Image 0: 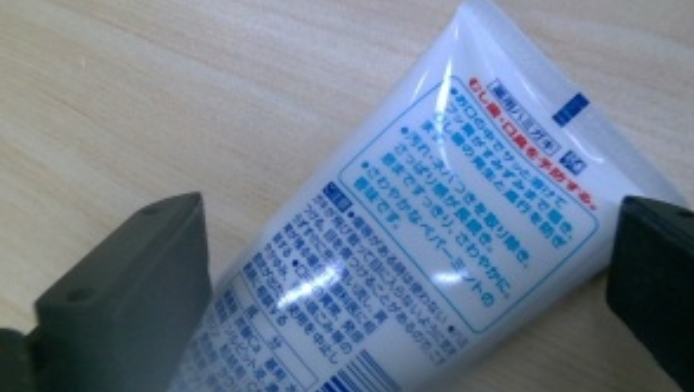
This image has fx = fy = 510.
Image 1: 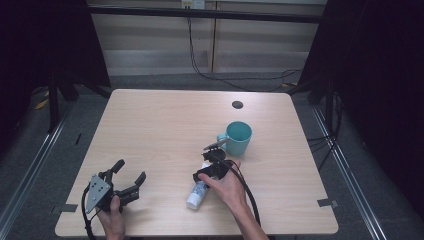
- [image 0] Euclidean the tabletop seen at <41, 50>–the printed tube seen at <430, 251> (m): 0.127
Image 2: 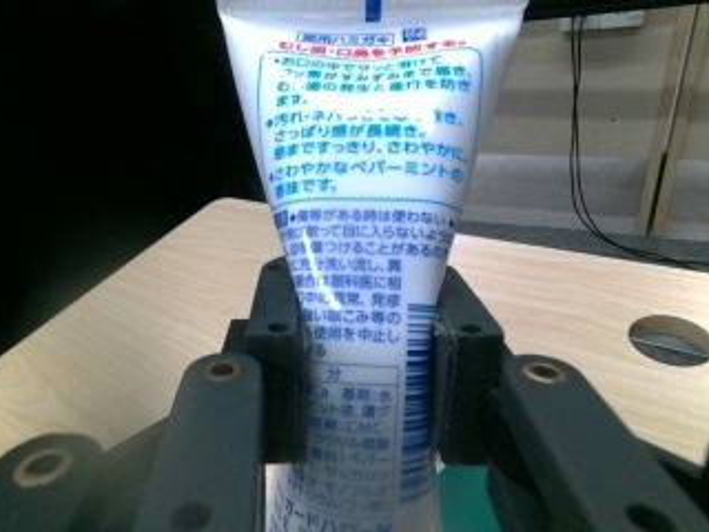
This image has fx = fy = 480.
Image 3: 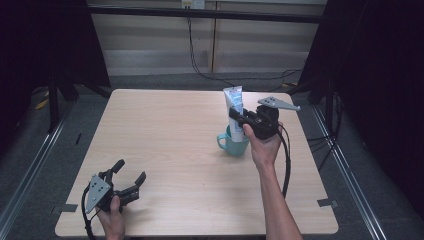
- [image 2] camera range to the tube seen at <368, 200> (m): 0.071
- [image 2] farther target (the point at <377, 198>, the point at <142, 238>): point at <142, 238>
